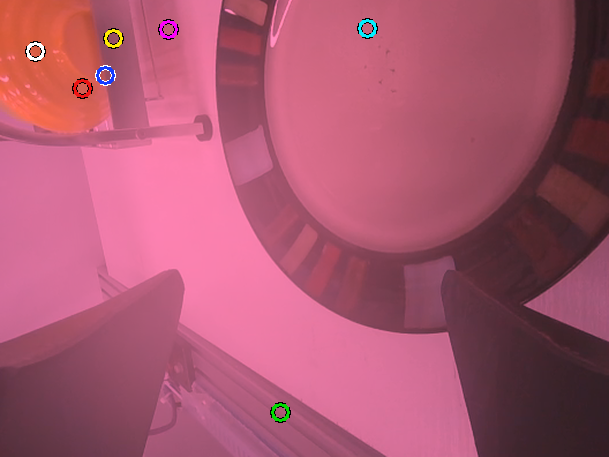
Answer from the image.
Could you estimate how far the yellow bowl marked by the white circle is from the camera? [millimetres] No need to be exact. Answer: 330 millimeters.
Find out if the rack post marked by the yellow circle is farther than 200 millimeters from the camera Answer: Yes.
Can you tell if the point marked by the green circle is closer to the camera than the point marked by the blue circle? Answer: No.
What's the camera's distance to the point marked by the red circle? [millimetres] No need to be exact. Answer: 355 millimeters.
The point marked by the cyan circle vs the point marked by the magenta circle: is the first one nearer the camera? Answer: Yes.
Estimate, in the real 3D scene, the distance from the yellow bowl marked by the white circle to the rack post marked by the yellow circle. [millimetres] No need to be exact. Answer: 57 millimeters.
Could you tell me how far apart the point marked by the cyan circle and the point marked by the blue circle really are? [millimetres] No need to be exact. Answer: 245 millimeters.
